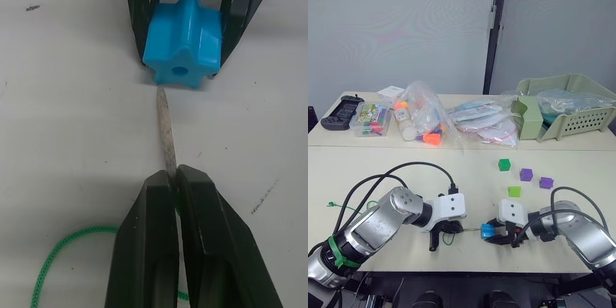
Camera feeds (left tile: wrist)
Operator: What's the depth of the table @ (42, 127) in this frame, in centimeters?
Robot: 12.3 centimeters
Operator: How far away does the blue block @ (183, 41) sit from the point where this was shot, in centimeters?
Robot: 10.1 centimeters
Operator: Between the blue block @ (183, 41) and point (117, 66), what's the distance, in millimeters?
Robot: 43 millimeters
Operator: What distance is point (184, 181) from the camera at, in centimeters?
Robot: 8.6 centimeters
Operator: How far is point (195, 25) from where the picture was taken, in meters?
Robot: 0.105 meters
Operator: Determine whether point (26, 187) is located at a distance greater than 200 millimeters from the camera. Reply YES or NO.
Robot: NO
